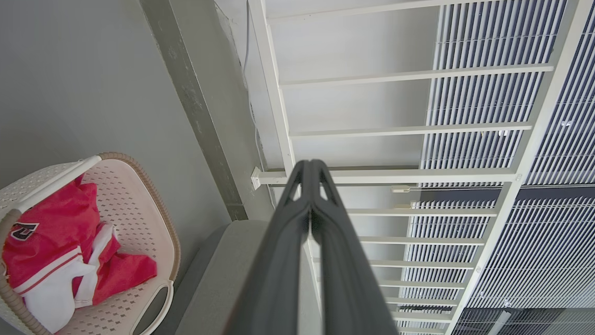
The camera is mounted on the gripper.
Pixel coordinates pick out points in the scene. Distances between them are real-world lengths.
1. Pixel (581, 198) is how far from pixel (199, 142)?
151.1cm
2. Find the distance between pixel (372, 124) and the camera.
107.9cm
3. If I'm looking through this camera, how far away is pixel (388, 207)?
123.4cm
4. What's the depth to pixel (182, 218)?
71.8cm
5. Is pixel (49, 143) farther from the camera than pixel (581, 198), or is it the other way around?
Pixel (581, 198)
